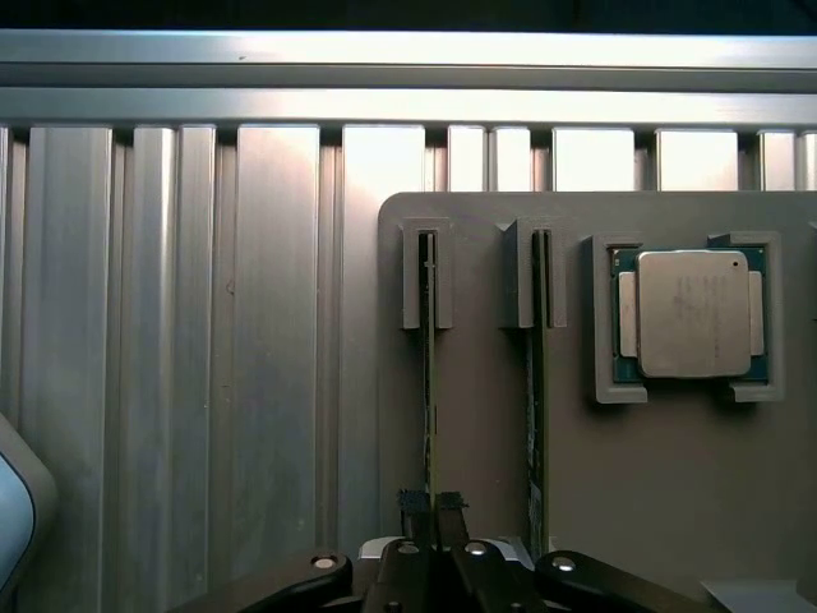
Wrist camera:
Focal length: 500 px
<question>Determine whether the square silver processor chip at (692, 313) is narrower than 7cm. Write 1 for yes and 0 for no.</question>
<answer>1</answer>
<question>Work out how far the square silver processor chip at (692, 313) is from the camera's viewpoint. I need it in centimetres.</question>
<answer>About 16.5cm</answer>
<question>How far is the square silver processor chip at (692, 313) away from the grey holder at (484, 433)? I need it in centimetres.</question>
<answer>About 8.0cm</answer>
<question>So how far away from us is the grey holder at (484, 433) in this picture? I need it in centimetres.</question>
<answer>About 17.7cm</answer>
